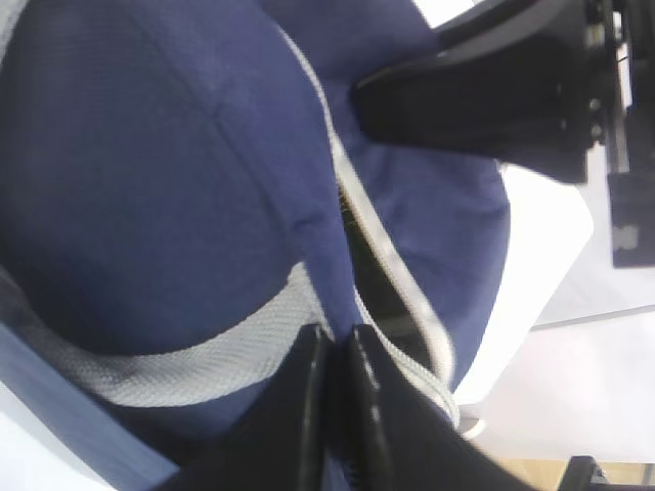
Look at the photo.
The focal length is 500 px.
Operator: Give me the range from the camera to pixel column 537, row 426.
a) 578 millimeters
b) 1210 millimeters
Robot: b
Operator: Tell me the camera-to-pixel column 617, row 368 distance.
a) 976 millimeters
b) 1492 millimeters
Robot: a
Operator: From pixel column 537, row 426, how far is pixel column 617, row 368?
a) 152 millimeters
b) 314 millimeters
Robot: b
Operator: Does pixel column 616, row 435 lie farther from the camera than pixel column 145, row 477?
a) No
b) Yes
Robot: b
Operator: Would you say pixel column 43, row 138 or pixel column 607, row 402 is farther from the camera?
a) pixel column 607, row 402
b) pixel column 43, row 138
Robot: a
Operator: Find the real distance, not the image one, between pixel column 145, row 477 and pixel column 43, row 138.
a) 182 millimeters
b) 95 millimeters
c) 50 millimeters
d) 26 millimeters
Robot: b
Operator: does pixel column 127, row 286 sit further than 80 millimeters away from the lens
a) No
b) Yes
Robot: b
